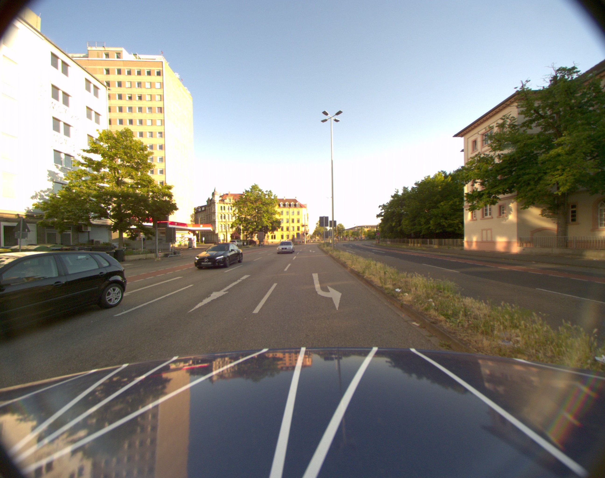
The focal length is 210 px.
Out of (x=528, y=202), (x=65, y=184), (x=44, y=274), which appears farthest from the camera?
(x=65, y=184)

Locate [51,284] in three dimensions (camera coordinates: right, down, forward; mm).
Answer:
(-4741, 807, 3990)

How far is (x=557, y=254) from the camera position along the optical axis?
14519mm

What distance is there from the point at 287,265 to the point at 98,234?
2221 cm

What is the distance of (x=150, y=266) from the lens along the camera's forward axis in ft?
51.8

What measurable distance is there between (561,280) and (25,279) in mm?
15230

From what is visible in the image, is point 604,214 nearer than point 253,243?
Yes

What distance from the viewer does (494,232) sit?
1954 cm

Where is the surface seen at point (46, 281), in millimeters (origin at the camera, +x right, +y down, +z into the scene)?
(-4954, 774, 4097)

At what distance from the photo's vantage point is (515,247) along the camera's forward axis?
1754 centimetres

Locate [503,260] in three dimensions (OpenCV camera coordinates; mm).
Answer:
(14221, 1365, 15154)

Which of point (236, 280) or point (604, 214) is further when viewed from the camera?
point (604, 214)

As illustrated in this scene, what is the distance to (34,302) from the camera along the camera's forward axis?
3.70m

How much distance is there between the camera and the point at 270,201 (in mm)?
58019

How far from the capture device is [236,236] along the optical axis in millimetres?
53904

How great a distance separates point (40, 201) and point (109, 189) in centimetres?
674

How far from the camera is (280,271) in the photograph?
11012mm

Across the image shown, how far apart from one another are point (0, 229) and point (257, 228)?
42.0 meters

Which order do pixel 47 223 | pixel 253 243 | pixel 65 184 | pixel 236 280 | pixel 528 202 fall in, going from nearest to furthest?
pixel 236 280
pixel 47 223
pixel 528 202
pixel 65 184
pixel 253 243

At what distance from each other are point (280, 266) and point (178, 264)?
30.7 ft

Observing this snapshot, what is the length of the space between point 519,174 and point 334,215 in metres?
14.3

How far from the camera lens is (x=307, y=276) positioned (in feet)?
30.8
